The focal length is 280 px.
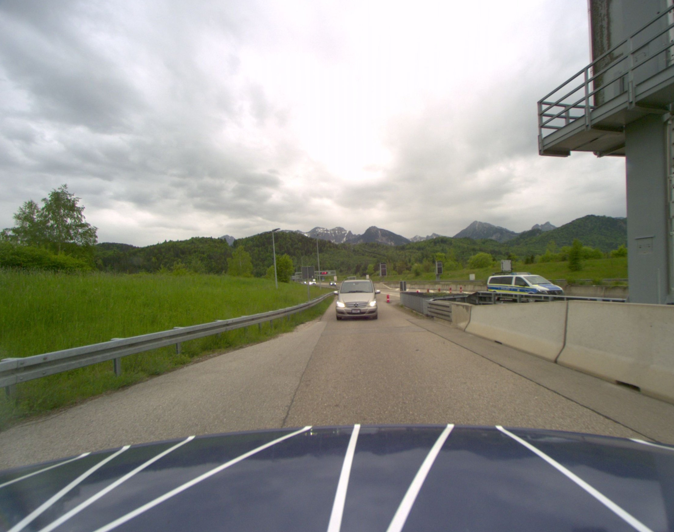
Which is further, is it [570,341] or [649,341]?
[570,341]

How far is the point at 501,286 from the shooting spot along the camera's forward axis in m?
18.4

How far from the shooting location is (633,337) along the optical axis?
11.3 ft

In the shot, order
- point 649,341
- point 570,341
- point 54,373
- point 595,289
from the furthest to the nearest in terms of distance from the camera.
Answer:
point 595,289, point 570,341, point 54,373, point 649,341

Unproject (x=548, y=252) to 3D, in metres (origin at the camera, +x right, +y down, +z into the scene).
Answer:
(49.28, -3.21, 60.84)

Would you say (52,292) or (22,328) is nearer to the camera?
(22,328)

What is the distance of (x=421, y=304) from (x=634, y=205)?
8880 mm

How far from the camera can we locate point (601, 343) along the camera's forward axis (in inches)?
153

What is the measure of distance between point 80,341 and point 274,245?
21.0 meters

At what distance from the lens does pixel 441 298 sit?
1326 cm

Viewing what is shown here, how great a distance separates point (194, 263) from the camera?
38.0 meters

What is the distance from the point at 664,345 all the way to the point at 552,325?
6.06 ft

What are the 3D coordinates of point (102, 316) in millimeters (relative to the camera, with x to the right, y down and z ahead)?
(-6598, 1458, 8331)

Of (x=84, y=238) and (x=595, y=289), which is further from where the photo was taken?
(x=84, y=238)

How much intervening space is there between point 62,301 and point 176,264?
33.0 m

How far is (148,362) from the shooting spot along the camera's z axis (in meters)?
5.70

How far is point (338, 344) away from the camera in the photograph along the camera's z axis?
7801 mm

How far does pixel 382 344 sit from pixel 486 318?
2.94 m

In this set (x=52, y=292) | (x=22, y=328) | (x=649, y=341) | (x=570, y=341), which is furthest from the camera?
(x=52, y=292)

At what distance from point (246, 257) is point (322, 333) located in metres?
54.9

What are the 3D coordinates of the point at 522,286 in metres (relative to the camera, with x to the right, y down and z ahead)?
(11.77, 1.29, 16.49)

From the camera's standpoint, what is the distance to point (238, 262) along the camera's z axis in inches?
2413

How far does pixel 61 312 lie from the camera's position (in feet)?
24.3
